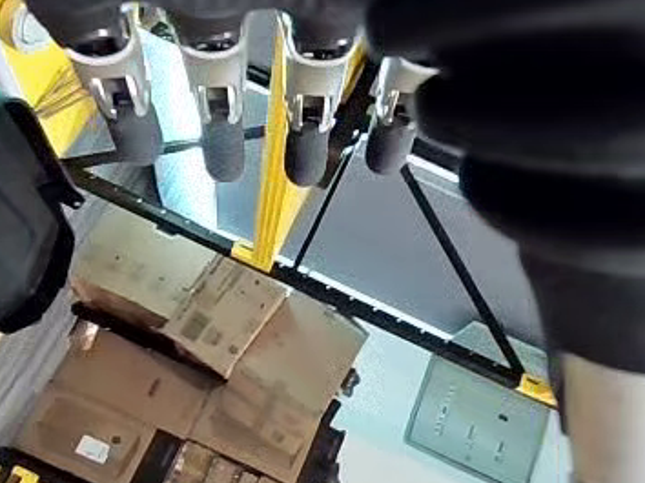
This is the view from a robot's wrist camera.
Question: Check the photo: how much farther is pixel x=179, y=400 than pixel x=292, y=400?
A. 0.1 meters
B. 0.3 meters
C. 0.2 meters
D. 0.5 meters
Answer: B

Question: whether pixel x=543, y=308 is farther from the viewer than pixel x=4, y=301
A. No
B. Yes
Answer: A

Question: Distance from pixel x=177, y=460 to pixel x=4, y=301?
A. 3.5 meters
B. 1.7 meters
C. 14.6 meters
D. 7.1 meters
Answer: B

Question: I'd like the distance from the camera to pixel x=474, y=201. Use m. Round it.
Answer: 0.1 meters

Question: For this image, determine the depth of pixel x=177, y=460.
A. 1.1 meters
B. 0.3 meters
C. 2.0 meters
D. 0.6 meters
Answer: C

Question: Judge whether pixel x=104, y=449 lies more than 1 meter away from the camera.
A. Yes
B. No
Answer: A

